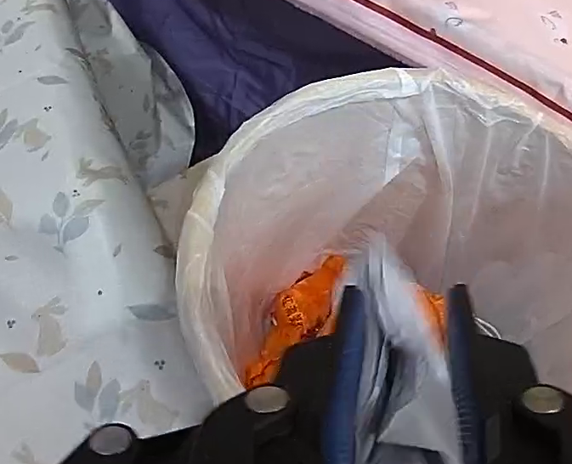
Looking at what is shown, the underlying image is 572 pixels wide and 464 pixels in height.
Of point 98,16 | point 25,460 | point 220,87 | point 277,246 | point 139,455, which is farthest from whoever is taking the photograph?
point 220,87

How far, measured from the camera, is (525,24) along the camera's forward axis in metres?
0.29

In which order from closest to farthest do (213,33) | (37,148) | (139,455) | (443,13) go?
(139,455), (37,148), (443,13), (213,33)

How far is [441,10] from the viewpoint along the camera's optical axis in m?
0.29

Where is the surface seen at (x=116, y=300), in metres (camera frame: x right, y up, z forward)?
(-0.074, -0.031, 0.219)

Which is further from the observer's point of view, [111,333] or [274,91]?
[274,91]

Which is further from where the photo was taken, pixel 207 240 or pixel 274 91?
pixel 274 91

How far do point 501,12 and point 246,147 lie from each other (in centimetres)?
19.0

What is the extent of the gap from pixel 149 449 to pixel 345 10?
0.30 metres

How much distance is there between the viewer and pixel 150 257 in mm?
239

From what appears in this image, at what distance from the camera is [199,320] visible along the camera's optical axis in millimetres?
206

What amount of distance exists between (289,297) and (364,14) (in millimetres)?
224

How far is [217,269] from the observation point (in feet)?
0.77

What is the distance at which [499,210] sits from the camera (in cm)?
34.4

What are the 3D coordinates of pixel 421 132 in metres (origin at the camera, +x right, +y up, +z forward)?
(0.085, 0.063, 0.320)

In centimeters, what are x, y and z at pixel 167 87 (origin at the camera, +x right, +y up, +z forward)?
(-13.7, 15.5, 55.9)

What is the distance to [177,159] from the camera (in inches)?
22.55

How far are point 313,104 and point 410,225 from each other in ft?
0.53

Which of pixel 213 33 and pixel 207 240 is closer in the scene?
pixel 207 240

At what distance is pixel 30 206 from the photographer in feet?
0.78

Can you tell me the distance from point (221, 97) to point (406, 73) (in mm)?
464

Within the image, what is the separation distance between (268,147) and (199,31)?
453mm

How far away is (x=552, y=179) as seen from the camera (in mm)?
296
